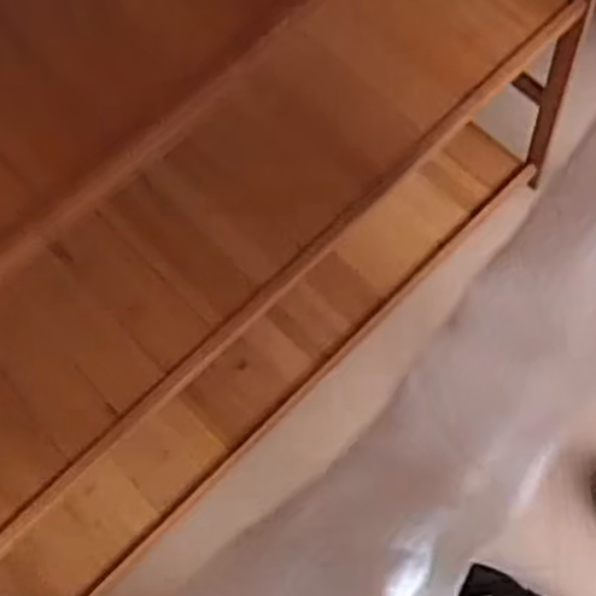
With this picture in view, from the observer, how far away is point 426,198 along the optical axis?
1267 mm

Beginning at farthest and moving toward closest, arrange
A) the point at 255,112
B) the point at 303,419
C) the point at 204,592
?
the point at 303,419
the point at 255,112
the point at 204,592

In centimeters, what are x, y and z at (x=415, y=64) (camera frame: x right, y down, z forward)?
(12.7, -25.1, 92.1)

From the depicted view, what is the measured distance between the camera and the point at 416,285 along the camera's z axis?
4.160 feet

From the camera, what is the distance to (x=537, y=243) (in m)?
0.85

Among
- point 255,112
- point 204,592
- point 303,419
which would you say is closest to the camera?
point 204,592

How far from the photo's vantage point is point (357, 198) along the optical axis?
87.8 cm

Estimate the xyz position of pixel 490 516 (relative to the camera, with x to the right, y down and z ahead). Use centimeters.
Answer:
(18.1, 20.5, 81.0)

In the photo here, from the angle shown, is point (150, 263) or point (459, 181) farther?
point (459, 181)

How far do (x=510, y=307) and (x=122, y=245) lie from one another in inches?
15.58

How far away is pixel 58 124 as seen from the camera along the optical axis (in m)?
0.57

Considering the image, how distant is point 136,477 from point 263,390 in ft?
0.68

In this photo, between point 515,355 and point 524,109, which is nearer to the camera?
point 515,355

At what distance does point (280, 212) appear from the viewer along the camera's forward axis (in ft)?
2.83

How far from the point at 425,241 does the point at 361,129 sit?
411mm

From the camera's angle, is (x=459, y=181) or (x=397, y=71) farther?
(x=459, y=181)

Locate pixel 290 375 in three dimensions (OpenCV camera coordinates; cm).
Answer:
(-1.1, 11.0, 122.1)

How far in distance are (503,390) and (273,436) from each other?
0.43m

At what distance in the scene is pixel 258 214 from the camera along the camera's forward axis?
33.88 inches

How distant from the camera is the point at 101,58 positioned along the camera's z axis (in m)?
0.57

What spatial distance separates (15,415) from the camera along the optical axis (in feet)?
2.76

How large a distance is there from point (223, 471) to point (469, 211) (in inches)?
20.53

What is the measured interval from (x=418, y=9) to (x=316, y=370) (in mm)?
524
